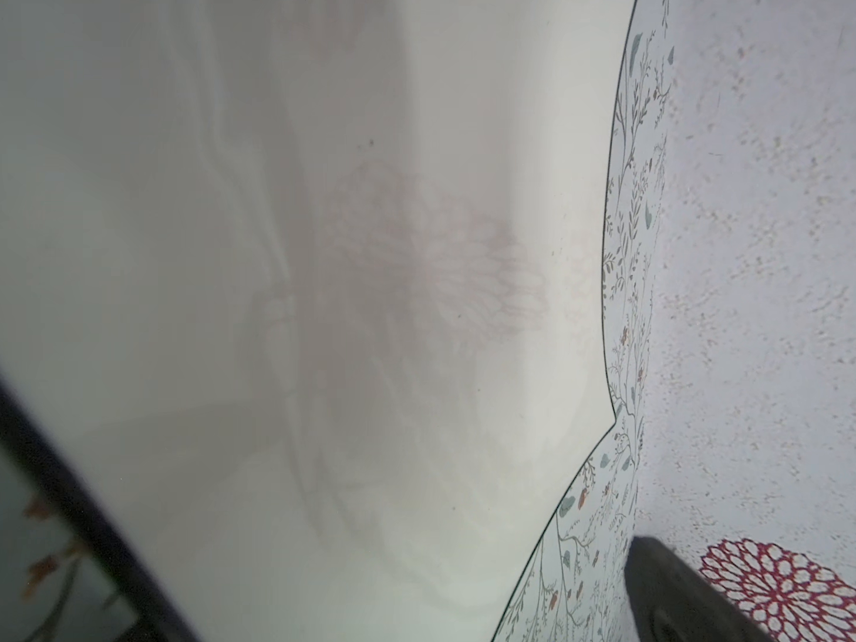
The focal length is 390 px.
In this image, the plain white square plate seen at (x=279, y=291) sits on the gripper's left.
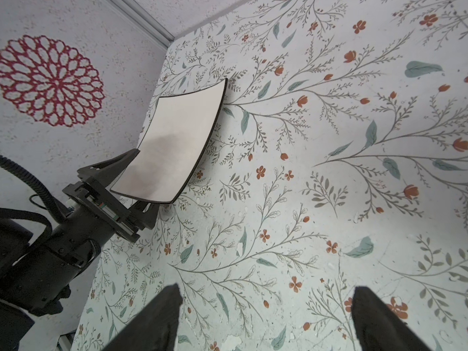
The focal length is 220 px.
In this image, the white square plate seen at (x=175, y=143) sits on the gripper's left.
